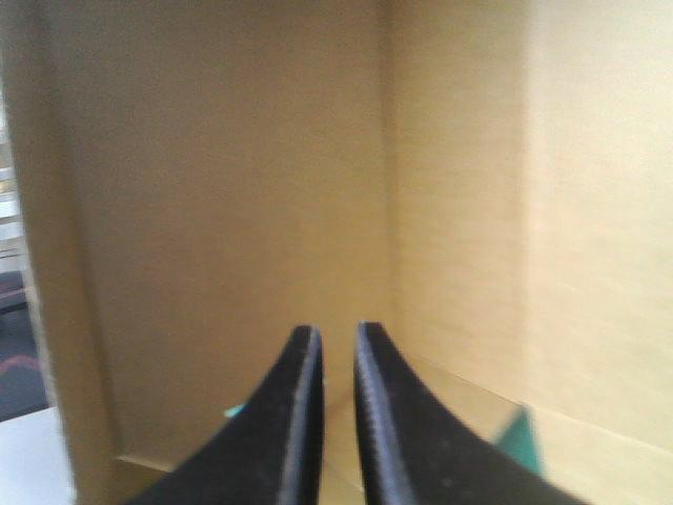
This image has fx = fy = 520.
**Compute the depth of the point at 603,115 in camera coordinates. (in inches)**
7.9 in

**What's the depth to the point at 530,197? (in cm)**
23.4 cm

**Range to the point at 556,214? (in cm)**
22.5 cm

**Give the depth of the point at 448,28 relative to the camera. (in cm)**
25.0 cm

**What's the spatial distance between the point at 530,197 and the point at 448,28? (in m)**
0.089 m

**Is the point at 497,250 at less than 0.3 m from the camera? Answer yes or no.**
yes

